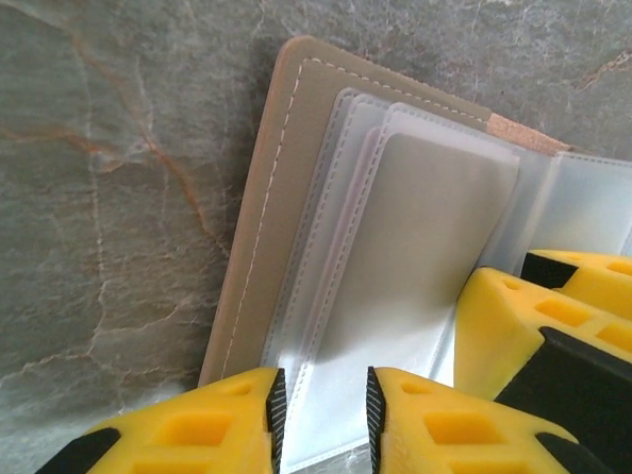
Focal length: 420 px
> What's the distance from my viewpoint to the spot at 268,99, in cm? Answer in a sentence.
It's roughly 7.7 cm from the lens.
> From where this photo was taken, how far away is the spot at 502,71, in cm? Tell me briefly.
10.5 cm.
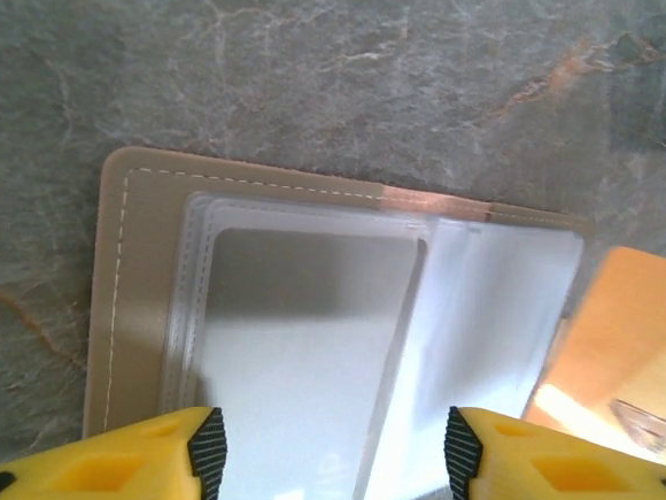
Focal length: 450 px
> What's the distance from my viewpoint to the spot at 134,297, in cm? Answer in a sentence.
It's roughly 8.7 cm from the lens.
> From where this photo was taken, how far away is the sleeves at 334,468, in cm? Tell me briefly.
12.1 cm.
